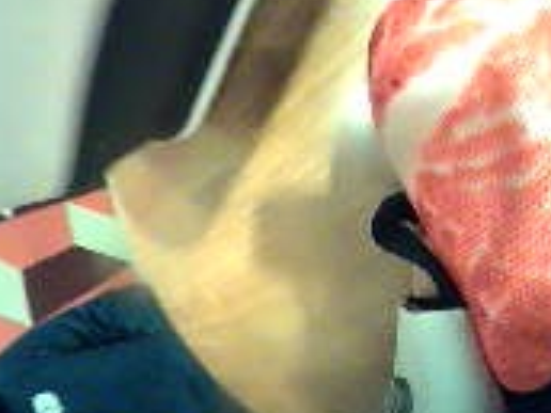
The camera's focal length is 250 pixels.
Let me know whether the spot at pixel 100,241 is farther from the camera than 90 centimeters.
yes

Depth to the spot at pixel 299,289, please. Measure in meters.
0.146 meters

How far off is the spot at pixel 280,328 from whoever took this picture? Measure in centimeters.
16.1 centimeters

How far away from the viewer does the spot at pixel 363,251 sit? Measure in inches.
4.9 inches

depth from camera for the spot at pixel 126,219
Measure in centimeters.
20.8 centimeters

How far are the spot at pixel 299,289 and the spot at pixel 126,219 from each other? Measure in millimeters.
165 millimeters

